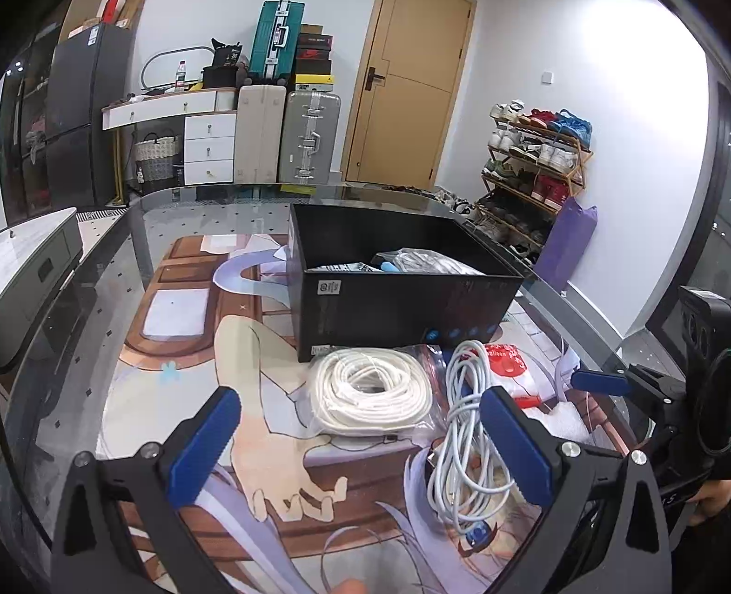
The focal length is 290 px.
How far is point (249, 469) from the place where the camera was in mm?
123

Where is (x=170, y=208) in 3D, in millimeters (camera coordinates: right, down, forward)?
(-384, -179, 449)

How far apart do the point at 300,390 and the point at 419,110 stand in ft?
8.632

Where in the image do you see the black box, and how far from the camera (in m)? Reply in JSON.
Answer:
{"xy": [400, 294], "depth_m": 0.179}

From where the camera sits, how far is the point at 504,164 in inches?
62.74

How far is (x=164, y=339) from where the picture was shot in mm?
178

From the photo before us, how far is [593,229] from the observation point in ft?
3.835

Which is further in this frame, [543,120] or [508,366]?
[543,120]

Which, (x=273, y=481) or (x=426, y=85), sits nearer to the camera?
(x=273, y=481)

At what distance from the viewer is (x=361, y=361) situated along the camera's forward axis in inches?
7.08

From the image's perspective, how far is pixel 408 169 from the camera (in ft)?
8.058

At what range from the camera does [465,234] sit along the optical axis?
0.276 metres

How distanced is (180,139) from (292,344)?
6.435ft

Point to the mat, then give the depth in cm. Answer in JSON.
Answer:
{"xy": [251, 466], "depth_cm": 12.6}

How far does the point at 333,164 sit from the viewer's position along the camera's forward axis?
2.237m

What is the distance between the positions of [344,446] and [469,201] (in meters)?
2.423

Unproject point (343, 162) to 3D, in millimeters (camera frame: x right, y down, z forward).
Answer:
(-187, -1147, 2245)

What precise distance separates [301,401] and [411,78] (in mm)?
2627

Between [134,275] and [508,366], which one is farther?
[134,275]
